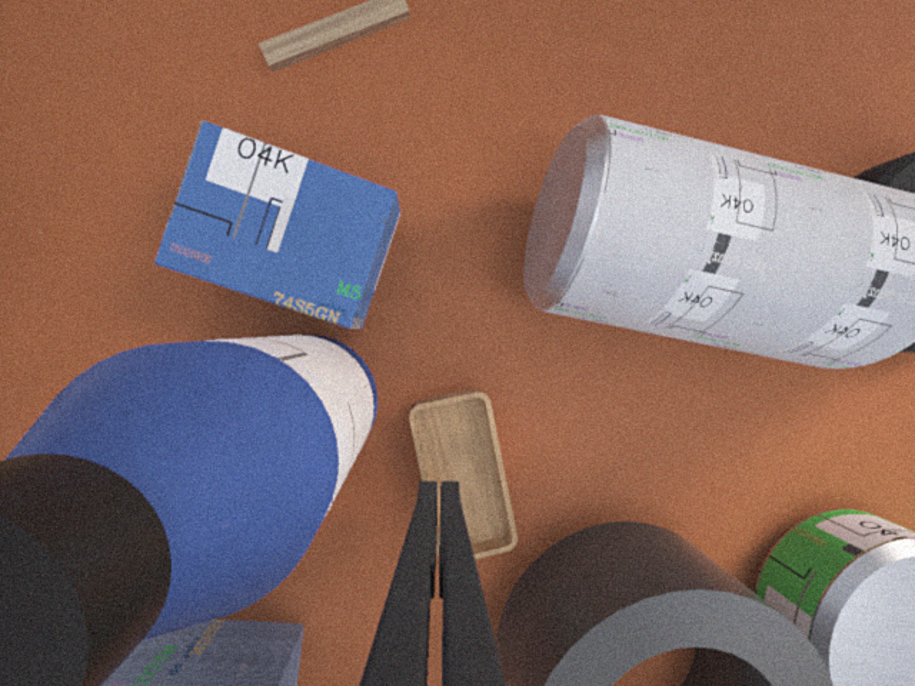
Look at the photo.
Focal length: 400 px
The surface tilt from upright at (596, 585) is 0 degrees.
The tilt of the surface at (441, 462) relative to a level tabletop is 0 degrees.
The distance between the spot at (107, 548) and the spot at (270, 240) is 0.114 m.
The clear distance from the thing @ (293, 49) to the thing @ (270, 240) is 0.036 m.
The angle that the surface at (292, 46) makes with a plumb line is 89 degrees.
